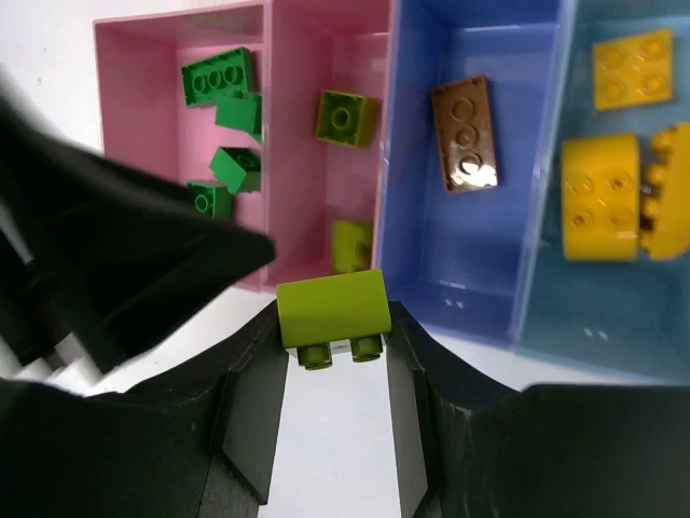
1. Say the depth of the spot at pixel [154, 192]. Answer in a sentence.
The z-distance from the camera to the spot at pixel [154, 192] is 19 centimeters.
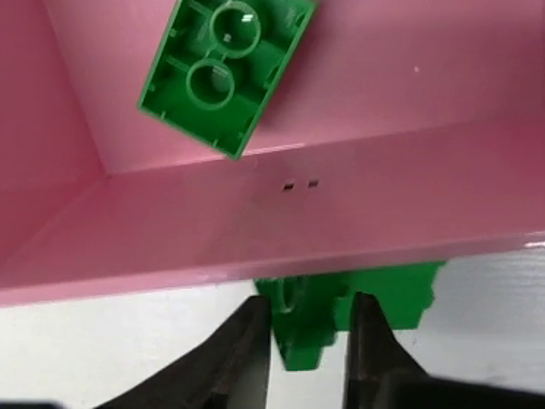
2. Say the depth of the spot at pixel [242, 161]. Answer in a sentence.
The z-distance from the camera to the spot at pixel [242, 161] is 18 centimeters.
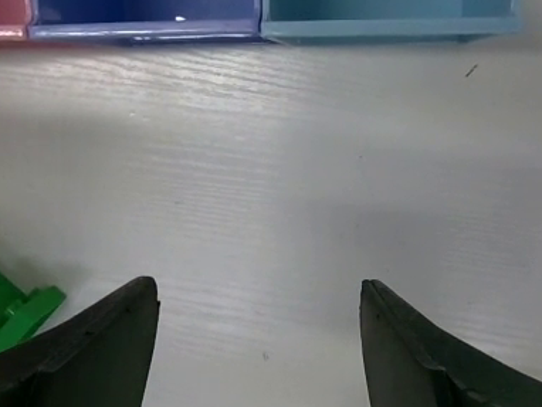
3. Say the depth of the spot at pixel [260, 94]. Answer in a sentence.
The z-distance from the camera to the spot at pixel [260, 94] is 24 centimeters.
